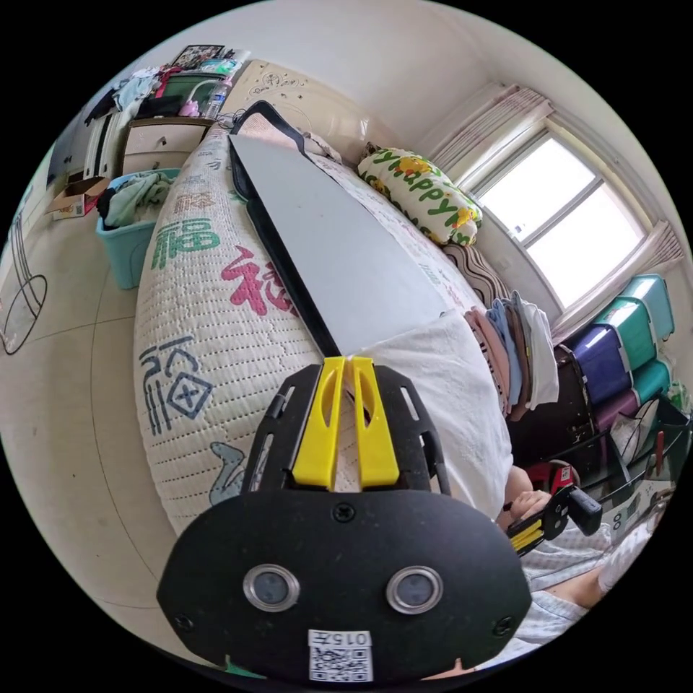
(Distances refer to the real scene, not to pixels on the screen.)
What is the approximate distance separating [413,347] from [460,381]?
0.09 metres

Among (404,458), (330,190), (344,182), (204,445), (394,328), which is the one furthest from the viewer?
(344,182)

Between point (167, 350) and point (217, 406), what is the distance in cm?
6.9

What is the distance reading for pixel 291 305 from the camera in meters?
0.22

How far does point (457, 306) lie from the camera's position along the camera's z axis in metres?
0.66

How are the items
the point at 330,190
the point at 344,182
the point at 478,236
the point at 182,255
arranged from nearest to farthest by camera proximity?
the point at 182,255 < the point at 330,190 < the point at 344,182 < the point at 478,236

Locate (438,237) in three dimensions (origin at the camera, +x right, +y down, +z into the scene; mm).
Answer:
(678, -871, 1297)

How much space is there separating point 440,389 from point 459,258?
1.57 metres

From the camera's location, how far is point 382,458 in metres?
0.07

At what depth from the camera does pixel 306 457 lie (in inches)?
2.61

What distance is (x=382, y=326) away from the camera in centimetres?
28.0

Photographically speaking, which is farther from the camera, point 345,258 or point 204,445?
point 345,258

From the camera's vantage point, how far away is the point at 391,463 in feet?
0.21

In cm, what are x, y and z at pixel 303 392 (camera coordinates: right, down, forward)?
(-2.1, 1.8, 9.4)

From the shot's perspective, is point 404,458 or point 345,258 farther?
point 345,258

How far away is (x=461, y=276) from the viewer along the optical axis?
124.5cm

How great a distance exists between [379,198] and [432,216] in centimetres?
41.8

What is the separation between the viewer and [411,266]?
516 millimetres

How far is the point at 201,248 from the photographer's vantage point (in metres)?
0.19

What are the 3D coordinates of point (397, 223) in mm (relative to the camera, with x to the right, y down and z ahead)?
(239, -636, 858)

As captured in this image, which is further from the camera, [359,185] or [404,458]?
[359,185]

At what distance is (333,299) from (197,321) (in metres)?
0.16

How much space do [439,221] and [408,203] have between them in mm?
282
